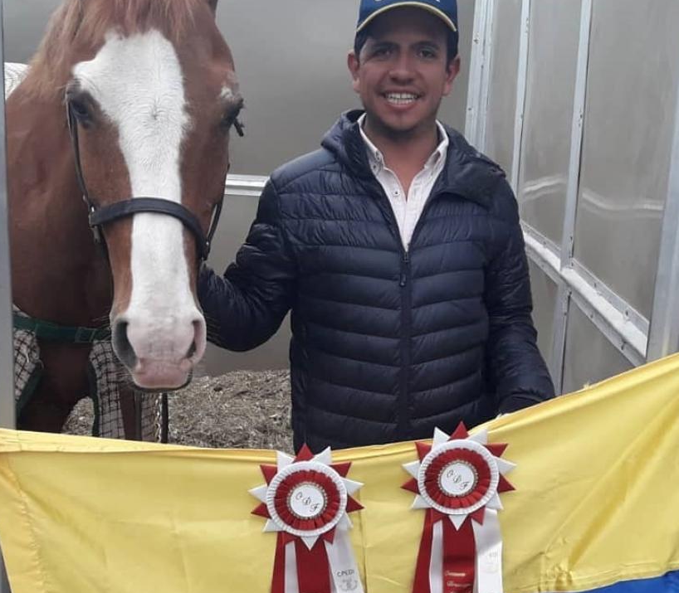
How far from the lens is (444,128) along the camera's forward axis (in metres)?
1.82

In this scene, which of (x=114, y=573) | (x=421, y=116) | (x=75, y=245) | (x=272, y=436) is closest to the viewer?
(x=114, y=573)

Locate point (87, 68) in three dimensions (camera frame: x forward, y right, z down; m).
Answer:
(1.58, -0.48, -0.43)

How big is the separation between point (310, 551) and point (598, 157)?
4.79 feet

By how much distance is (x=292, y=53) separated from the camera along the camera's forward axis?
188 inches

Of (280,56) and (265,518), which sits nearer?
(265,518)

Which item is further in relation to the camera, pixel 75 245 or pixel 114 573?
pixel 75 245

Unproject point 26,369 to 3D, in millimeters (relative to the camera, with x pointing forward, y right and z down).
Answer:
(2131, -820, 191)

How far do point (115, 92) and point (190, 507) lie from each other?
0.78 metres

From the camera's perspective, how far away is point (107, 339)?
7.40 feet

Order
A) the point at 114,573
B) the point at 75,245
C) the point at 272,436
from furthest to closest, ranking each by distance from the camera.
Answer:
the point at 272,436 > the point at 75,245 > the point at 114,573

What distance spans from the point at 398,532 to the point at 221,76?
96 cm

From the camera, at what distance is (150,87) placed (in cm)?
155

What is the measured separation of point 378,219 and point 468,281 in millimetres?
230

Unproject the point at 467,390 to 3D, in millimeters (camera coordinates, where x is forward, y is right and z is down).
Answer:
(1790, 278, 204)

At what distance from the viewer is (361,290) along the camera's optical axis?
171 cm

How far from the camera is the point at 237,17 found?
4745 millimetres

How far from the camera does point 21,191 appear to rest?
84.4 inches

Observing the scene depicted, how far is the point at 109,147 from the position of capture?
1554 millimetres

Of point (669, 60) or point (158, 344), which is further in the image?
point (669, 60)

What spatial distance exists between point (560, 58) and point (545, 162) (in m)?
0.38

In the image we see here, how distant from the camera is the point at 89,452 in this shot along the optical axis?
1319 millimetres

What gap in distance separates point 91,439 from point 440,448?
59 cm
